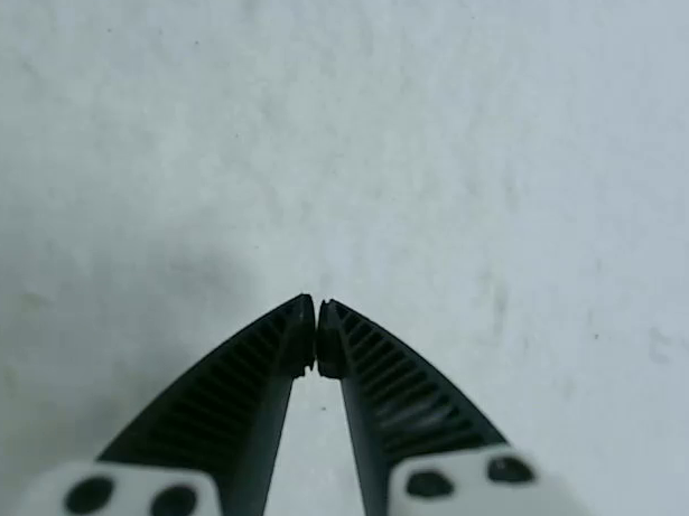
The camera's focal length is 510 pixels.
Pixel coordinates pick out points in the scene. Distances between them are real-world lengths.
The direct distance between point (x=255, y=345) and point (x=40, y=52) works out to 10.5 centimetres.
Point (x=201, y=297) and point (x=480, y=45) are 14.9 centimetres apart.
How much farther point (x=480, y=45) is than point (x=389, y=325) from the camera: 3.0 centimetres.
Measured from the camera, point (x=40, y=52) is 14.1 centimetres away.
The distance between the camera and point (x=542, y=327) comes out to 20.4 centimetres.
Point (x=120, y=165) lies at roughly 14.7 centimetres from the camera.
Point (x=255, y=345) is at a depth of 11.3 centimetres.
The distance between the lens and point (x=201, y=297) is 15.2 centimetres.
